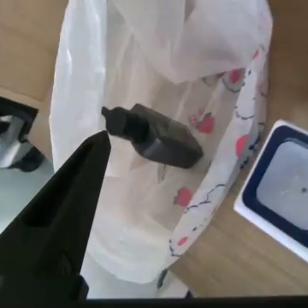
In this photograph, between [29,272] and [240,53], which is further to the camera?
[240,53]

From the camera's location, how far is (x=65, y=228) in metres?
0.086

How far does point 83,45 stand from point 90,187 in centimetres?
21.2

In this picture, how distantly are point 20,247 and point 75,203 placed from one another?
2.1cm

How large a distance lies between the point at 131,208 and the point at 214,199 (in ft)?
0.435

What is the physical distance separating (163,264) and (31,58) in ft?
1.789

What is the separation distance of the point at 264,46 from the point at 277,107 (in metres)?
0.091

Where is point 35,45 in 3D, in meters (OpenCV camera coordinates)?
(-0.248, -0.231, 0.637)

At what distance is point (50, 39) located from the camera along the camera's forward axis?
644 millimetres

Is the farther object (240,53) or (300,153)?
(240,53)

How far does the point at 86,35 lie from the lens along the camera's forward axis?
0.276 metres

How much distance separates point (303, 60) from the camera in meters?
0.326

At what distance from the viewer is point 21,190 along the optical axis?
7.117 ft

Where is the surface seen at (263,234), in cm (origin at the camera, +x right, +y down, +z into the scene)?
(12.6, 9.4, 31.0)

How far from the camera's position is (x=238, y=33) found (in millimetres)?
320

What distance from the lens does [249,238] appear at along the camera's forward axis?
1.048 ft

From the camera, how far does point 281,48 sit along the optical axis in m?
0.348

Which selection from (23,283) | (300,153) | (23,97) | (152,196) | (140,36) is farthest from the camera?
(23,97)

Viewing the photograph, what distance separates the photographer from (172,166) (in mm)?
363

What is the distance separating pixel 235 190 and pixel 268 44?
173 mm

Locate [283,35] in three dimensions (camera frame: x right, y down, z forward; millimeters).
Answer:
(172, -158, 350)

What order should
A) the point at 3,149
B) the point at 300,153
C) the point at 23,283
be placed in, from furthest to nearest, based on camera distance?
the point at 3,149 → the point at 300,153 → the point at 23,283

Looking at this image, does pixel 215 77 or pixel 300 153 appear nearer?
pixel 300 153
